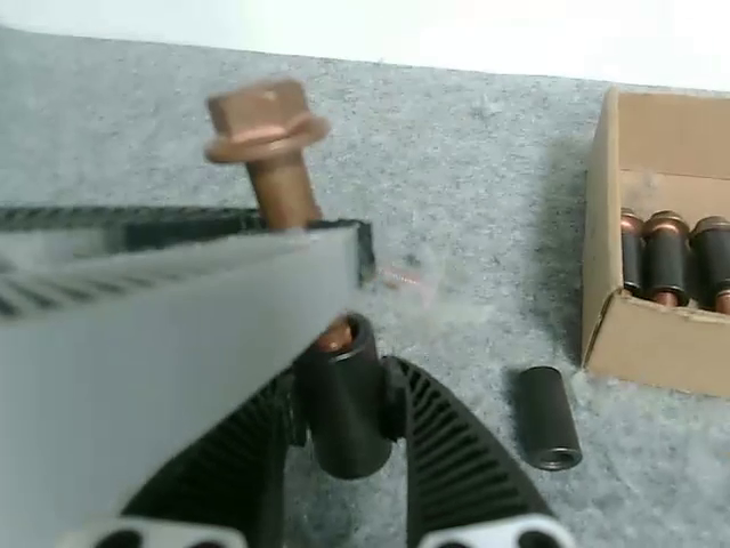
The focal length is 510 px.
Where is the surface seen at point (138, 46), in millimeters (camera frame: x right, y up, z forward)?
(-242, 230, 519)

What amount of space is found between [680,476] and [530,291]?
0.320 feet

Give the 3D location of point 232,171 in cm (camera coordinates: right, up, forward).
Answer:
(-9.8, 6.8, 34.2)

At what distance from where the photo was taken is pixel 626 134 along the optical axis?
0.956 ft

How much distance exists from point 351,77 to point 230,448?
397mm

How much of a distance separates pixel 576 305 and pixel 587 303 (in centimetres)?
1.6

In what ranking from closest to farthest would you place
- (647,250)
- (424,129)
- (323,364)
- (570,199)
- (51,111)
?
(323,364) < (647,250) < (570,199) < (424,129) < (51,111)

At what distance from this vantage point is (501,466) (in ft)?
0.287

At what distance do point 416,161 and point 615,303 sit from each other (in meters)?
0.187

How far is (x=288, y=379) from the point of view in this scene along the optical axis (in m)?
0.110

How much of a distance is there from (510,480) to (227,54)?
0.496 meters

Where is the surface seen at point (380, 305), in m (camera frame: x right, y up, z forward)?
(0.001, -0.015, 0.247)

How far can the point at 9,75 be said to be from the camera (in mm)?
494

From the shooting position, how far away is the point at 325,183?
0.325 m

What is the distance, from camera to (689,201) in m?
0.286

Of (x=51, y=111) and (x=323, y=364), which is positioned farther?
(x=51, y=111)

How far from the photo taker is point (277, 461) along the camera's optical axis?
92 millimetres

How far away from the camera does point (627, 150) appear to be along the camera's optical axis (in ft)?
0.976

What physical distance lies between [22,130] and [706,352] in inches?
18.75

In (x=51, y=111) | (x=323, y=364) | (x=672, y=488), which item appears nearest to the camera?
(x=323, y=364)

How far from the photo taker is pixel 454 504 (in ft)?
0.265

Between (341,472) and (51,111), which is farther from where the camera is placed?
(51,111)

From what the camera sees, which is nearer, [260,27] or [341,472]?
[341,472]
